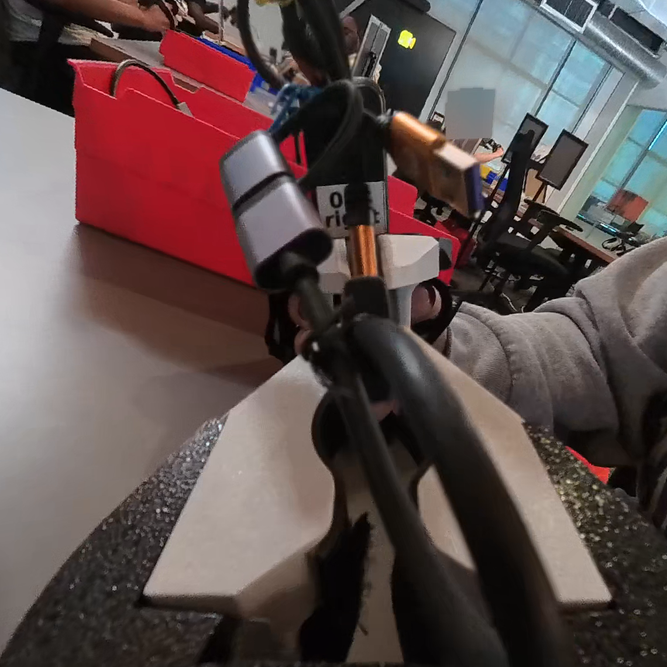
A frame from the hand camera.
| the small grey hub at 269,211 range from camera (millimeters) | 103 |
| foreground pick, the gold USB plug at 433,162 vs the spot at pixel 649,296 | gold USB plug at 433,162 |
| the small grey hub at 269,211 / the gold USB plug at 433,162 distance (millimeters) | 46 |
